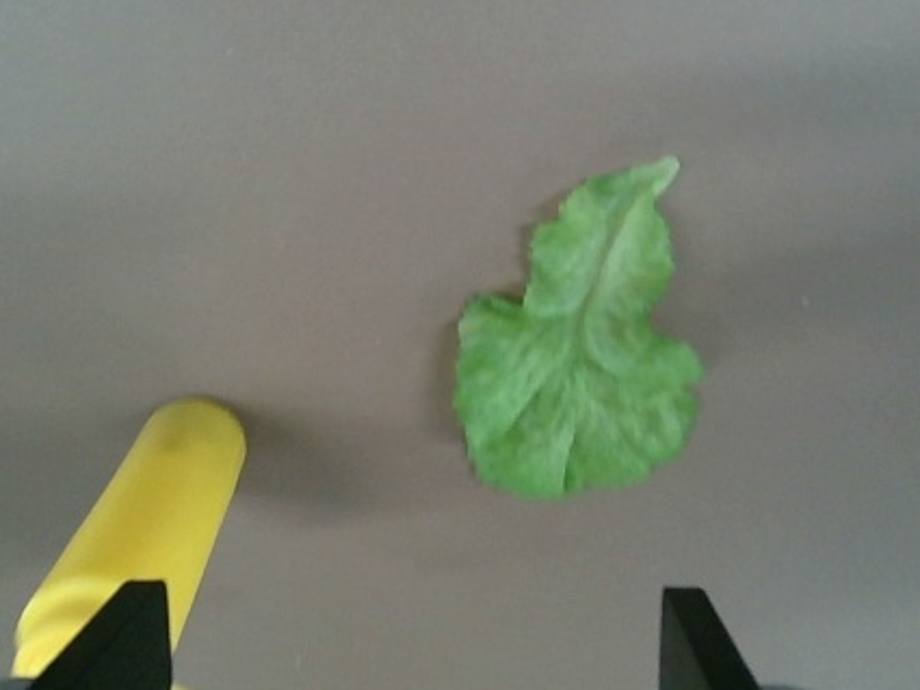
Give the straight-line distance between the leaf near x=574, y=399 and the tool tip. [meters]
0.232 m

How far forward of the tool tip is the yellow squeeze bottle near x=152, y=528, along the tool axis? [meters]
0.124 m

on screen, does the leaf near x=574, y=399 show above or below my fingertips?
above

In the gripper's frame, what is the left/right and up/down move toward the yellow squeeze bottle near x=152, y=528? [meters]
0.101 m to the left; 0.034 m down

